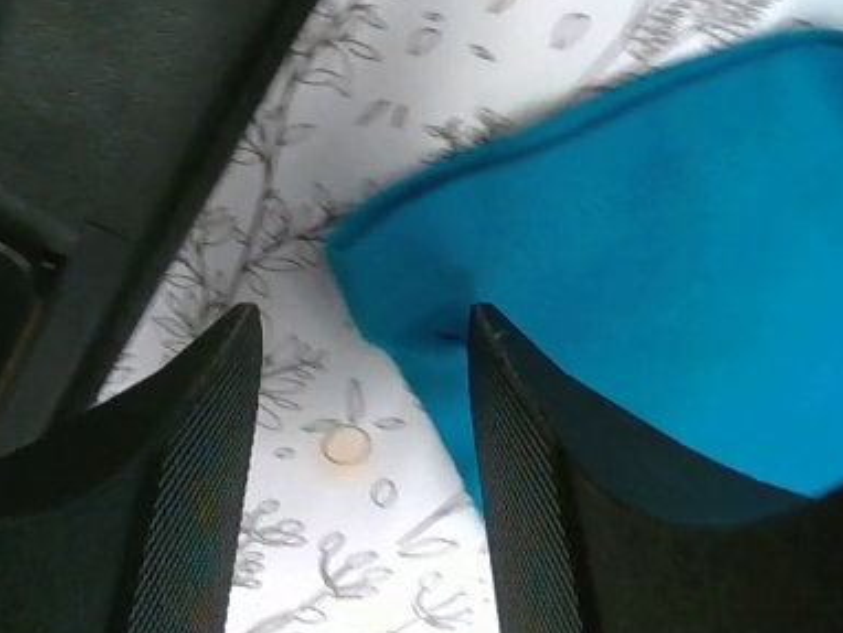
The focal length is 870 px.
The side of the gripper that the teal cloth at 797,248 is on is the right.
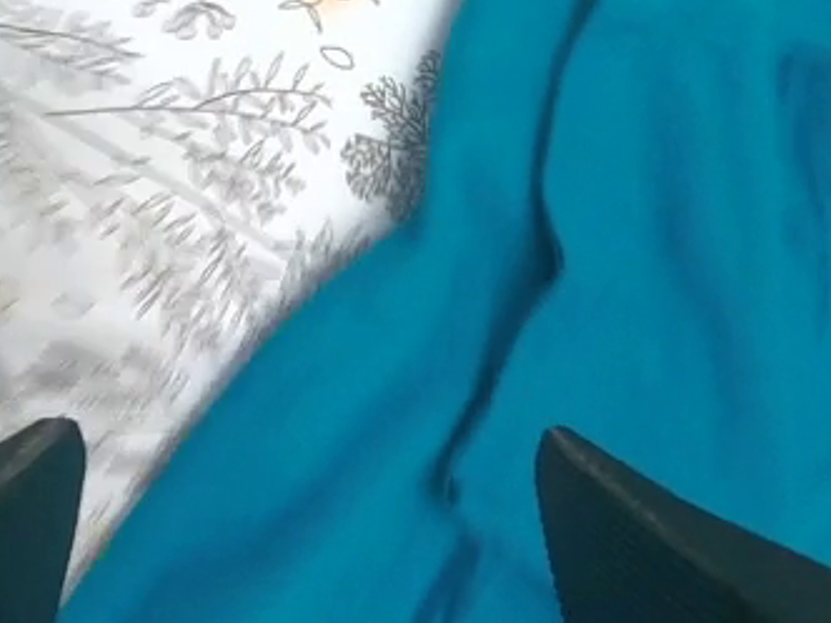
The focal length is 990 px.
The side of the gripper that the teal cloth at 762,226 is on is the right.
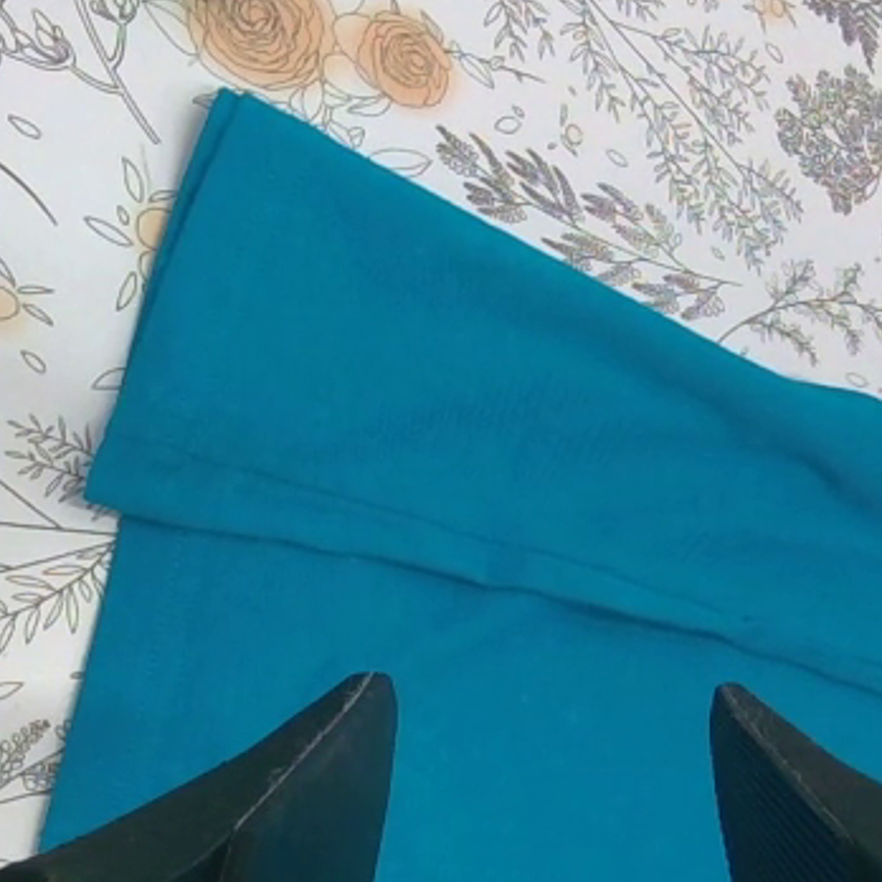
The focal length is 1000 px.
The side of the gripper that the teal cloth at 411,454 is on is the left.
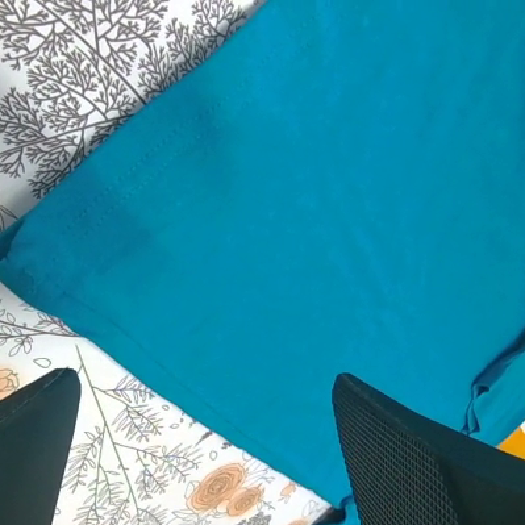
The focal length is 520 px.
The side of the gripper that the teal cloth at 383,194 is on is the right.
